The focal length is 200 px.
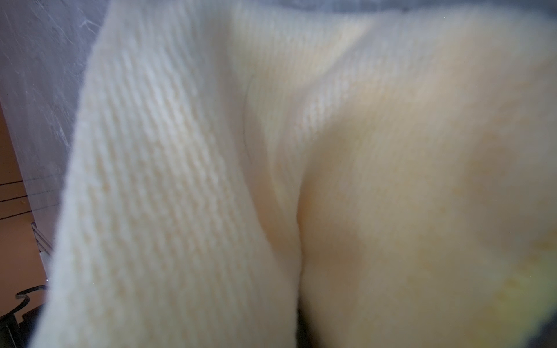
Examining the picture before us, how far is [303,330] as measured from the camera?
7.3 cm

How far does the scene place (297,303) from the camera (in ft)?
0.23

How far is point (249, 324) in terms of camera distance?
0.05 m

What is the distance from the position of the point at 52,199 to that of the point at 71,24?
30.2 centimetres

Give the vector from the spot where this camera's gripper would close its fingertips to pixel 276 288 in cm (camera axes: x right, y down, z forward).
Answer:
(0.0, -1.7, -3.6)

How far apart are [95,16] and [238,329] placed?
0.23m

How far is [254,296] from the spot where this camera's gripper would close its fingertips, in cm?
4.7

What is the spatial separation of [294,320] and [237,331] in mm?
23

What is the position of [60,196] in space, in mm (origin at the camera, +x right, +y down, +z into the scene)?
(-332, 40, 306)

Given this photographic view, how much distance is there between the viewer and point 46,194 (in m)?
0.35

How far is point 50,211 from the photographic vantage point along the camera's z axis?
36.0cm

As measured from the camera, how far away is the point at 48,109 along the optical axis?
25.4 cm

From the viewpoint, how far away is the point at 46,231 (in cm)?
41.0

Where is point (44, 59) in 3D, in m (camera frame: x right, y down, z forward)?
(-0.266, -0.120, 0.227)

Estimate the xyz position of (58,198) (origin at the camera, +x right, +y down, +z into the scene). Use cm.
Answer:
(-34.3, 4.3, 31.3)

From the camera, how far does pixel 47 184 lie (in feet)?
1.08

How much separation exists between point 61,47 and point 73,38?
0.121ft

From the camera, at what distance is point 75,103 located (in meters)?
0.20

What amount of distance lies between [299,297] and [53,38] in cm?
32.1

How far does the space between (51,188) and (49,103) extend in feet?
0.51
